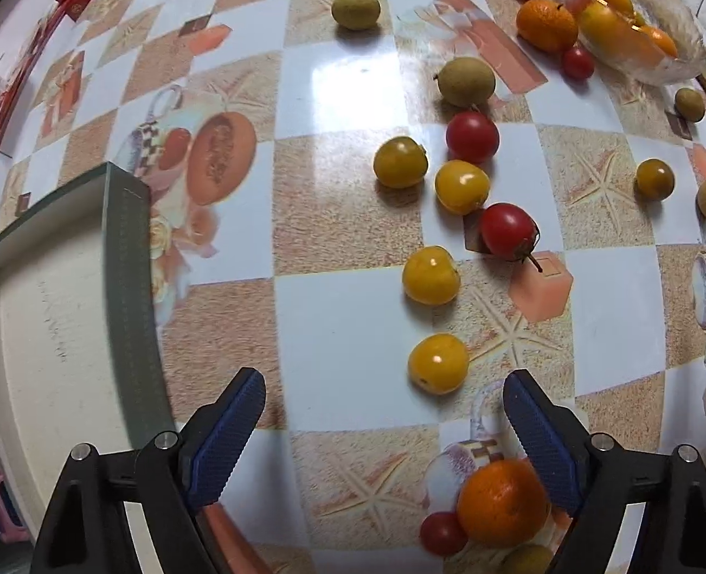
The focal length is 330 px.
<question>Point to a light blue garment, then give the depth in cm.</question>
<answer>There isn't a light blue garment in this view.</answer>
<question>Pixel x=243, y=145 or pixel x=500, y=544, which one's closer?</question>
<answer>pixel x=500, y=544</answer>
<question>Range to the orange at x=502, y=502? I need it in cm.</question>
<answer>9.3 cm</answer>
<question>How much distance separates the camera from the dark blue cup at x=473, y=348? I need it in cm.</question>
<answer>I can't answer that: there isn't a dark blue cup in the photo.</answer>
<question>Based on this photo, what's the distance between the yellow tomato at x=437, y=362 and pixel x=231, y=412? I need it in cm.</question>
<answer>7.0 cm</answer>
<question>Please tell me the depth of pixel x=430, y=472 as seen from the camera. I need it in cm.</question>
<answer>12.3 cm</answer>
